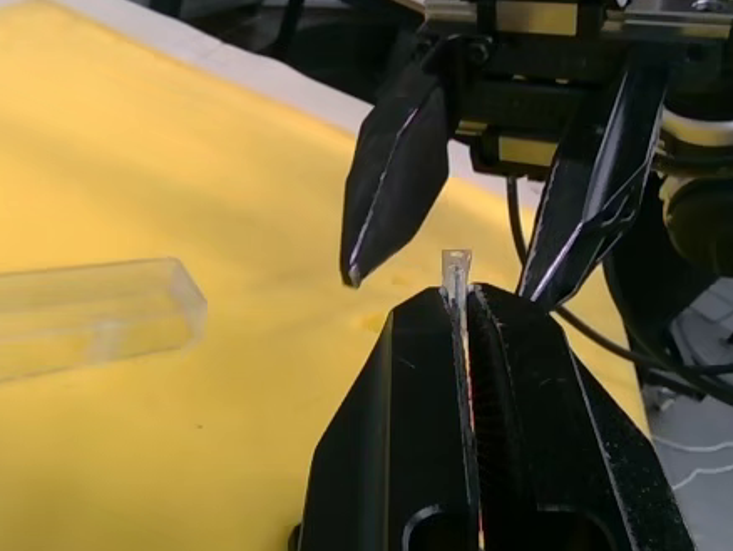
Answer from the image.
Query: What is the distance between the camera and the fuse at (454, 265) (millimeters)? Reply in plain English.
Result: Along the camera's viewing axis, the fuse at (454, 265) is 103 millimeters out.
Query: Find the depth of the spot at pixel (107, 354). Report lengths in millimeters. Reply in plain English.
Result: In this image, the depth of the spot at pixel (107, 354) is roughly 269 millimeters.
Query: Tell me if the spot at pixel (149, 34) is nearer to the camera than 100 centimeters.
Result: Yes.
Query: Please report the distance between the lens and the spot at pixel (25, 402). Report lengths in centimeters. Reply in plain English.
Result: From where the picture was taken, the spot at pixel (25, 402) is about 24.2 centimeters away.
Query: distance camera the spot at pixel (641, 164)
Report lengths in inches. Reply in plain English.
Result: The spot at pixel (641, 164) is at a depth of 5.1 inches.
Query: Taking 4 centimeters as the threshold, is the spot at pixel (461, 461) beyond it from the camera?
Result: Yes.
